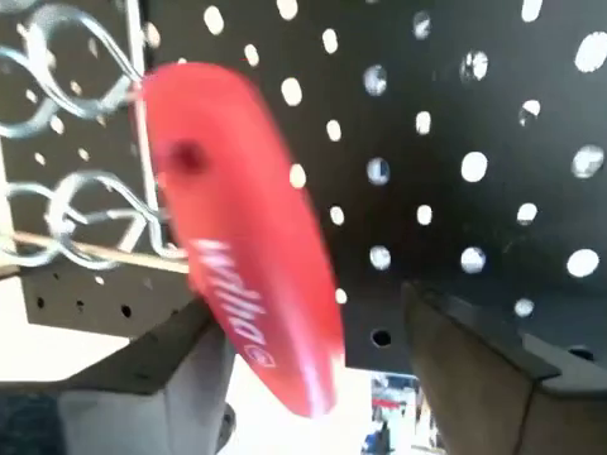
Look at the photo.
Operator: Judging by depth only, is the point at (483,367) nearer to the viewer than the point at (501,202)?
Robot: Yes
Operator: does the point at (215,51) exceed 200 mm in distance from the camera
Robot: No
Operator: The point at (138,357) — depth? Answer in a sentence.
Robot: Judging by eye, the point at (138,357) is 63 mm from the camera.
